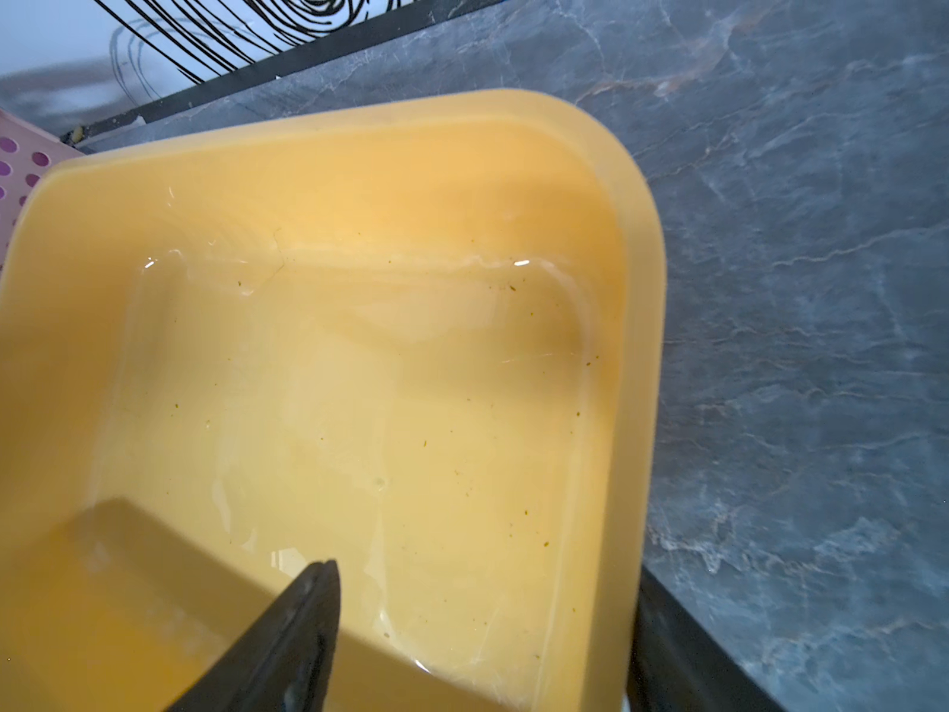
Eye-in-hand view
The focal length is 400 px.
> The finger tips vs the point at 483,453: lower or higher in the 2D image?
Lower.
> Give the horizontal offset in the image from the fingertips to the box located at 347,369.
64 millimeters left.
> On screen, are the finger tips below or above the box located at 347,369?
Below.
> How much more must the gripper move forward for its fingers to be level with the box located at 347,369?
111 millimeters.
